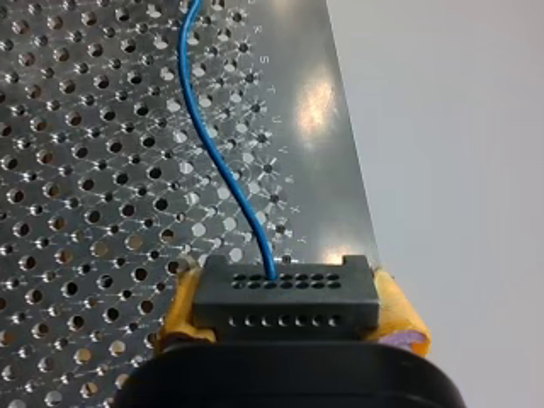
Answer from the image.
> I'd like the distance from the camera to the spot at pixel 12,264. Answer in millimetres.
Maybe 299 mm.
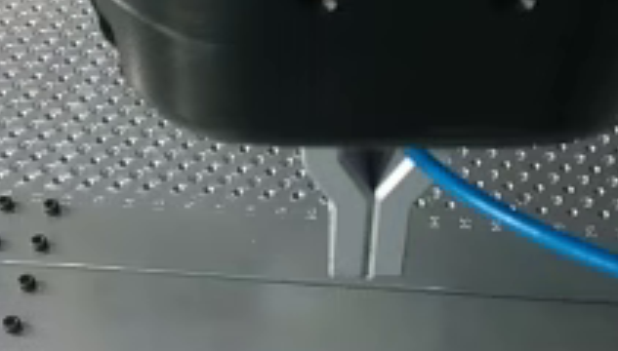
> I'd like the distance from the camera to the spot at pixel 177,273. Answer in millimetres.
Maybe 541 mm.
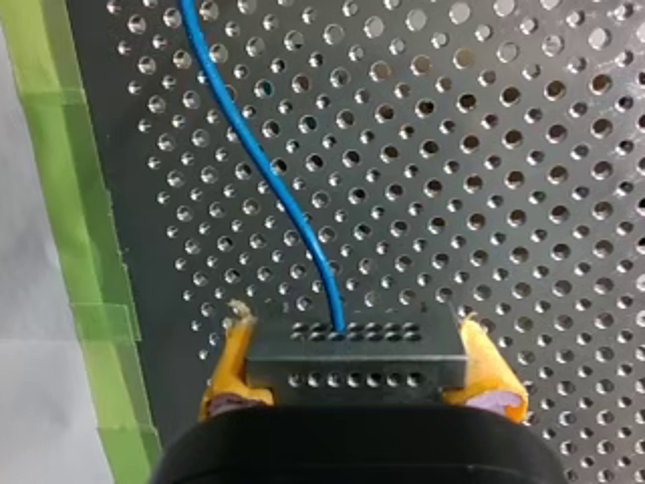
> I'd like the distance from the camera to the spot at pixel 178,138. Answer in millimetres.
Maybe 333 mm.
